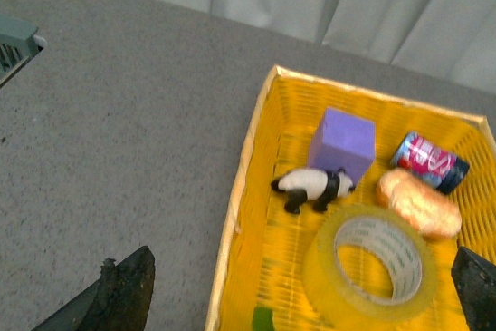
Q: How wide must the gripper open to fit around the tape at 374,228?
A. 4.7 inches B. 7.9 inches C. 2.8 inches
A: A. 4.7 inches
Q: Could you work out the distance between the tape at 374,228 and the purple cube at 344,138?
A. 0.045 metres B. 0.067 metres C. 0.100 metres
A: C. 0.100 metres
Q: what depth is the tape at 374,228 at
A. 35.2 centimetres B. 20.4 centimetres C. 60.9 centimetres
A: A. 35.2 centimetres
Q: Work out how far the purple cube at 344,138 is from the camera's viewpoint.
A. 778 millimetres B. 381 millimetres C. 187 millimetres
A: B. 381 millimetres
